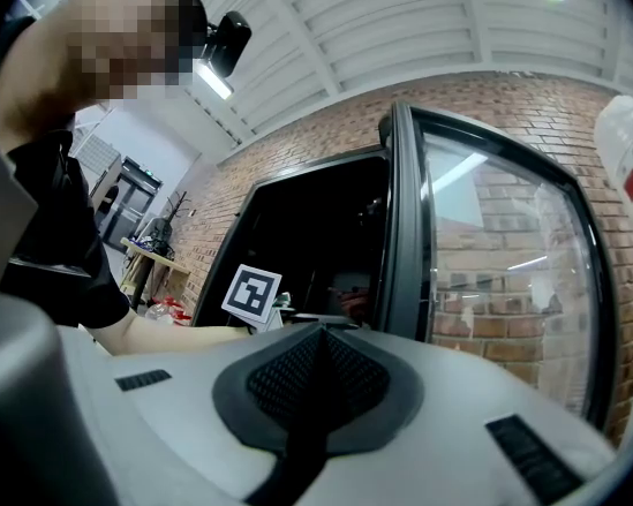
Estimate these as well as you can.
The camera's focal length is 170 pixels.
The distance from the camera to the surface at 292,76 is 1.274 m.
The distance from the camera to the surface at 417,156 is 0.125 m.
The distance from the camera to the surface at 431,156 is 0.149 m.
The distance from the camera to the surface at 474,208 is 0.131 m.
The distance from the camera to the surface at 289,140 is 1.312 m.
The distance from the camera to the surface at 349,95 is 1.154 m.
